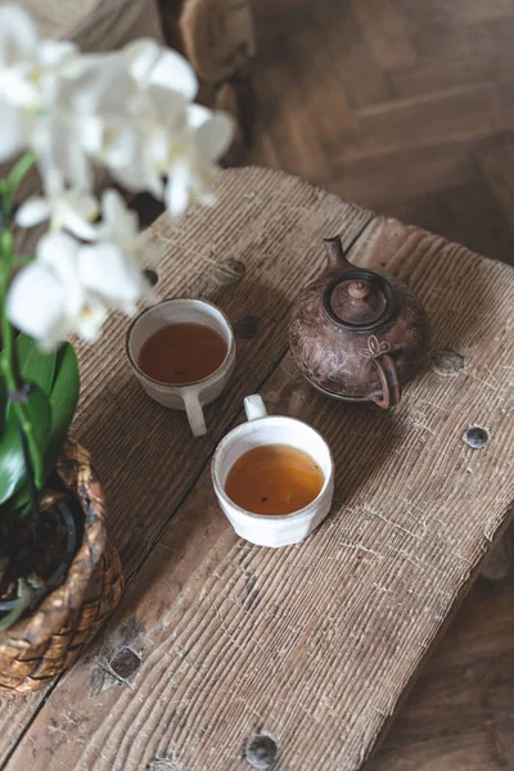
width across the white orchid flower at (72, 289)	7.2 cm
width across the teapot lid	5.3 cm
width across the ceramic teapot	10.3 cm
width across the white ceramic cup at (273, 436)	8.9 cm
